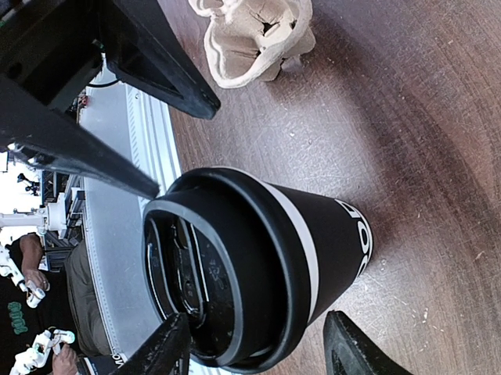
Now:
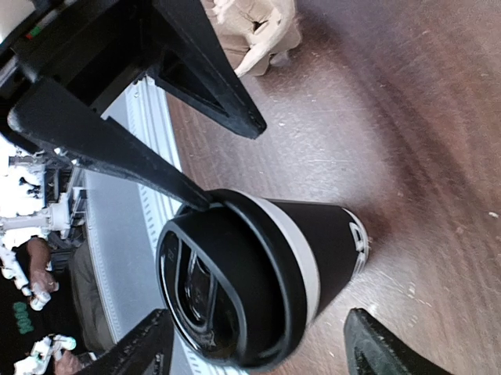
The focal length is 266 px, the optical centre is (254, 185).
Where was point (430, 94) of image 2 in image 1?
[455, 109]
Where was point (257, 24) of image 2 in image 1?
[267, 25]
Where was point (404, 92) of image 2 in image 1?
[427, 106]
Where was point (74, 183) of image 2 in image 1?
[72, 184]
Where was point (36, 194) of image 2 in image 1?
[34, 191]
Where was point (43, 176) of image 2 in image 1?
[41, 174]
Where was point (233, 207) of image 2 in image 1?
moved
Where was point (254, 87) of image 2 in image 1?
[262, 92]
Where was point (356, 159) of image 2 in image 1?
[373, 177]
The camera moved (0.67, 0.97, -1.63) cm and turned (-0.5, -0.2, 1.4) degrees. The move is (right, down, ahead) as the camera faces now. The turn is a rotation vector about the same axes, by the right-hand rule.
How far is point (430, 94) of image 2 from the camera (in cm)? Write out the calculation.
Same point in image 1: (455, 109)
Lens distortion: too large to triangulate
Depth ≈ 14.5 cm
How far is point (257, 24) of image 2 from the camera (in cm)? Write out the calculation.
Same point in image 1: (267, 25)
Lens distortion: too large to triangulate
Depth ≈ 24.4 cm
